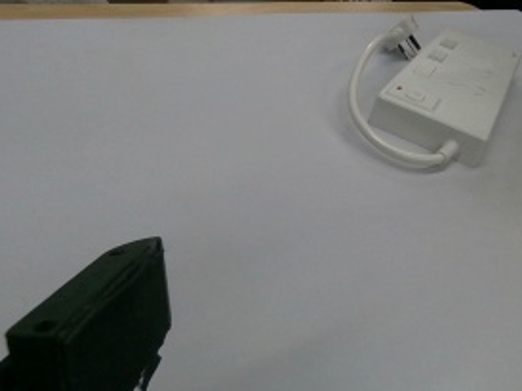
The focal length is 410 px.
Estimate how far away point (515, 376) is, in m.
0.181
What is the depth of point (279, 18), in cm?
44.8
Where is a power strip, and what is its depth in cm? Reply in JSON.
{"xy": [439, 102], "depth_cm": 30.8}
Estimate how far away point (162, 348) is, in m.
0.163
